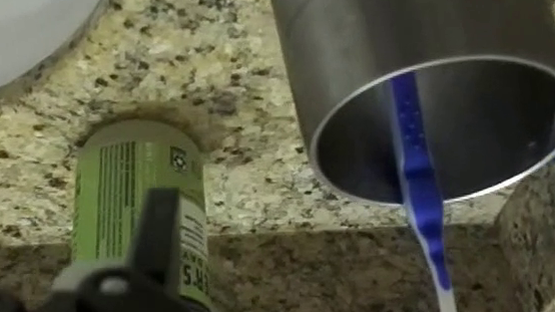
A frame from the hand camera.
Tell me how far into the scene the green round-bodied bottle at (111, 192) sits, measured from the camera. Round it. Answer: roughly 14 inches
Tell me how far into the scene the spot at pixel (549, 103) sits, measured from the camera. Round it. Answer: roughly 10 inches
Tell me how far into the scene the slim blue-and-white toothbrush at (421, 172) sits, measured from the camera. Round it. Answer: roughly 10 inches
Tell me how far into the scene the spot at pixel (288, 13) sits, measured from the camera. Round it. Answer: roughly 10 inches
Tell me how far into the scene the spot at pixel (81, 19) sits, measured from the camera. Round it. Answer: roughly 13 inches
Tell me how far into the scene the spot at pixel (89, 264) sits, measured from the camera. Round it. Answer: roughly 13 inches
